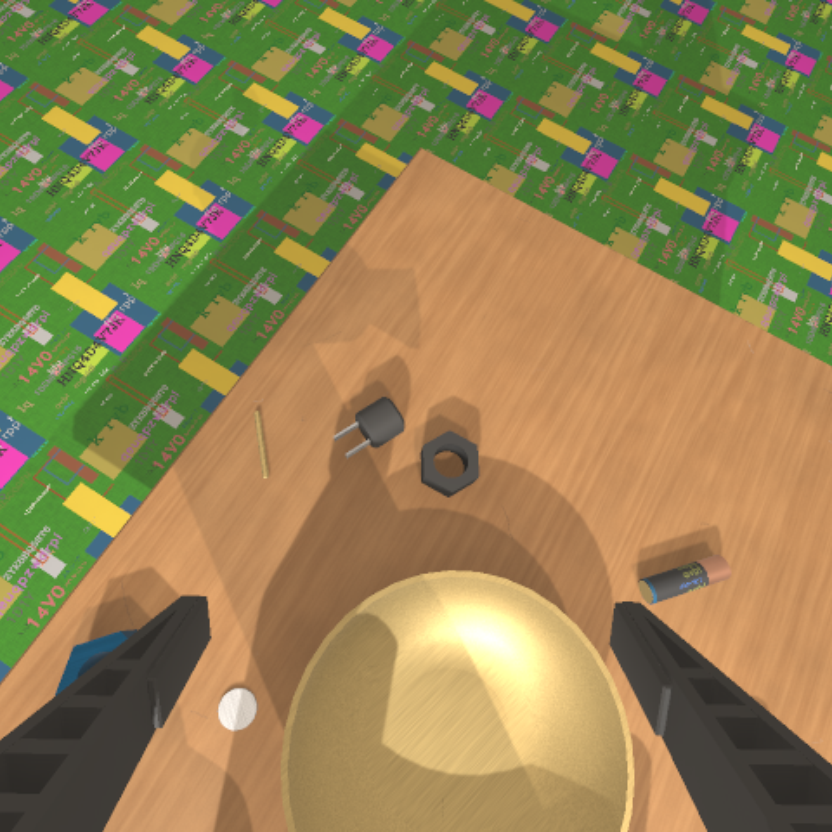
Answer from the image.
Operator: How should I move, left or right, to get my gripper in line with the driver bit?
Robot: left
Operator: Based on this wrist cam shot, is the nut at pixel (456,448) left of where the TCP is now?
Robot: No
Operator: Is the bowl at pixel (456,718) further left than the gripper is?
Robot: No
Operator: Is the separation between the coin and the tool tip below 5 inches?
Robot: No
